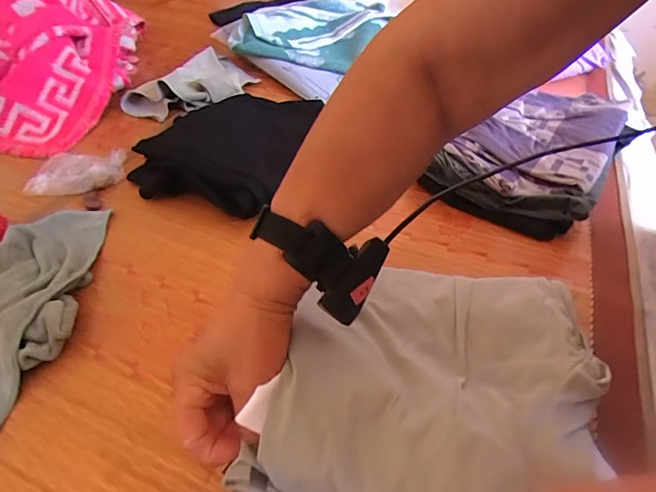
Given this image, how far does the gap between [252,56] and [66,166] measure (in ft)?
1.492

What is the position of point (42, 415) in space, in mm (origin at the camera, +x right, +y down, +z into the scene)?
(-260, 155, 377)

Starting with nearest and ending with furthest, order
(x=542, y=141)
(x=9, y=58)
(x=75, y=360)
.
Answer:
(x=75, y=360)
(x=542, y=141)
(x=9, y=58)

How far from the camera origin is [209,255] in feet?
1.742

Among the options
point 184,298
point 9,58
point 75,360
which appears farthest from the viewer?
point 9,58

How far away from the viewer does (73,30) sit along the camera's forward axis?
797 millimetres

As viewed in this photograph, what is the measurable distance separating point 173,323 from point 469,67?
0.380 metres

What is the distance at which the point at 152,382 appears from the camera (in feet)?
1.329

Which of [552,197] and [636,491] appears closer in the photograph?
[636,491]

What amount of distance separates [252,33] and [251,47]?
0.044 metres

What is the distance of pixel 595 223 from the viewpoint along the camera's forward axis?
0.549 meters

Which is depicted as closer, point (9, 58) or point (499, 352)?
point (499, 352)

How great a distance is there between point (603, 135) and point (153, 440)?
677 millimetres

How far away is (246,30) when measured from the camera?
0.931 m

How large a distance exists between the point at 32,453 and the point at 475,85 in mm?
453

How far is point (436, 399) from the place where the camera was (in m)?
0.309

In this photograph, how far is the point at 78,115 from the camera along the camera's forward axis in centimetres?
74.4

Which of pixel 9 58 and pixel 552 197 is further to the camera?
pixel 9 58

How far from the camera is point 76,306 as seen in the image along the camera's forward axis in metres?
0.445

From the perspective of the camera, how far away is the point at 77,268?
0.485 m

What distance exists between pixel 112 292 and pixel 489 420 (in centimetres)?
41.8

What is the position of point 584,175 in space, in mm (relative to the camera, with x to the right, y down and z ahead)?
(334, -91, 538)

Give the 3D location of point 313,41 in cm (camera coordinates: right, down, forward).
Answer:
(-3.1, -44.0, 88.7)
